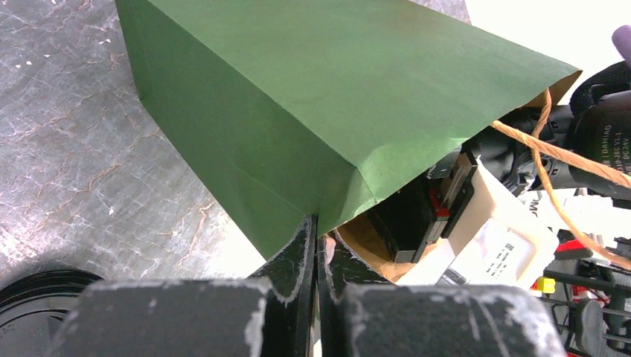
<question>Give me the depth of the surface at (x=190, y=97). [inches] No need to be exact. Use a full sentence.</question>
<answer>The distance between the lens and the surface at (x=190, y=97) is 8 inches.</answer>
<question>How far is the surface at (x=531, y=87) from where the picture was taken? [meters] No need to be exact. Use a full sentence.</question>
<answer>From where the picture was taken, the surface at (x=531, y=87) is about 0.17 meters away.</answer>
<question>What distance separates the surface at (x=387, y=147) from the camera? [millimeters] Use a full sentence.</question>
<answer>From where the picture was taken, the surface at (x=387, y=147) is about 116 millimeters away.</answer>
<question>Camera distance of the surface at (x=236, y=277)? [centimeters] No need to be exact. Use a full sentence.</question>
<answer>Along the camera's viewing axis, the surface at (x=236, y=277) is 36 centimeters out.</answer>
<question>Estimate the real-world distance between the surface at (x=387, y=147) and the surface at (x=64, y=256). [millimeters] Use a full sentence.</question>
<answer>Taking depth into account, the surface at (x=387, y=147) and the surface at (x=64, y=256) are 290 millimeters apart.</answer>
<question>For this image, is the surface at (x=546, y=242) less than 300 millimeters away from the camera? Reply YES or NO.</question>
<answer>YES</answer>
